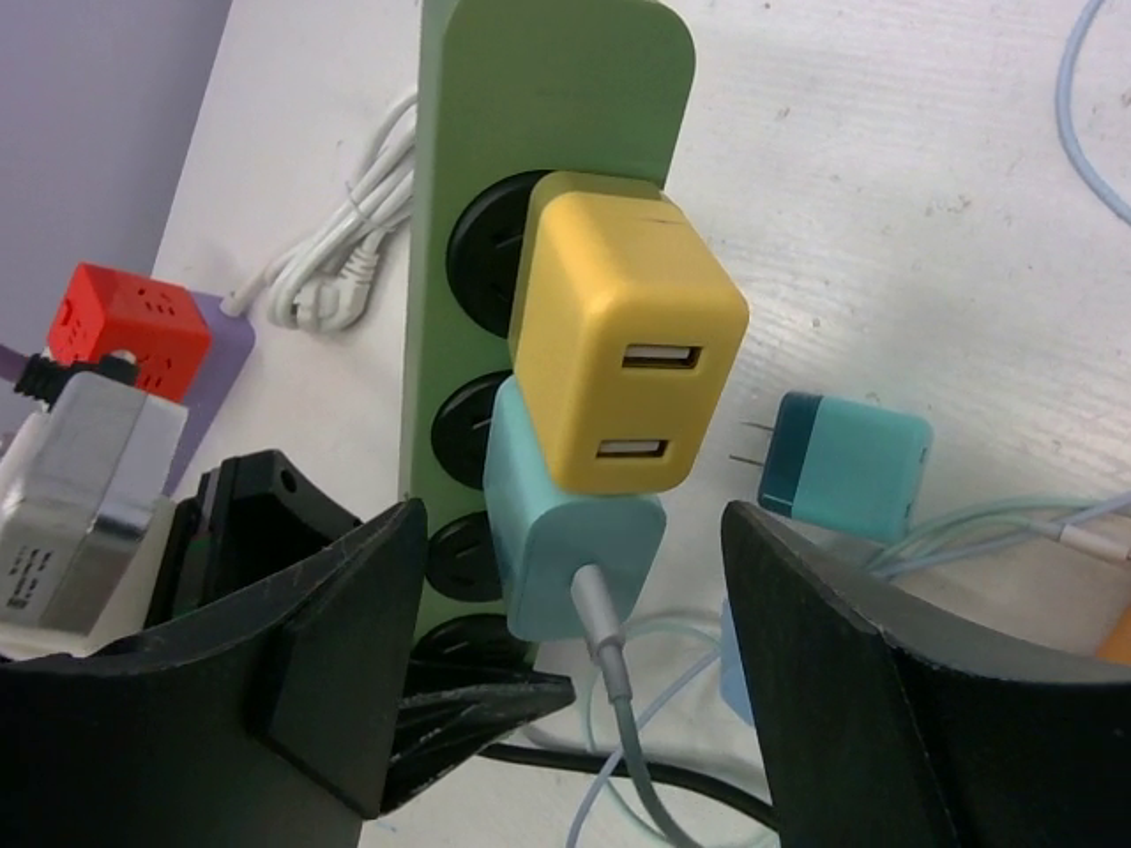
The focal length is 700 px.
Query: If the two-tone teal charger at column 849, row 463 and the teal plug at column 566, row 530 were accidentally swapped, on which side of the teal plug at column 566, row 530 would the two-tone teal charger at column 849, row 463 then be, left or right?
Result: Left
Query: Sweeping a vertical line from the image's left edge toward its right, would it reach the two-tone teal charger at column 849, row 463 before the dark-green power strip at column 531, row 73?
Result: No
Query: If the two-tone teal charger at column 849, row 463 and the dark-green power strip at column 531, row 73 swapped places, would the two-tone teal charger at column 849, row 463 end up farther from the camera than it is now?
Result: No
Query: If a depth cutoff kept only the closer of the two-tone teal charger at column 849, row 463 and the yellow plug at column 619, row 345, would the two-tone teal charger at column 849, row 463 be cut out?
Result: Yes
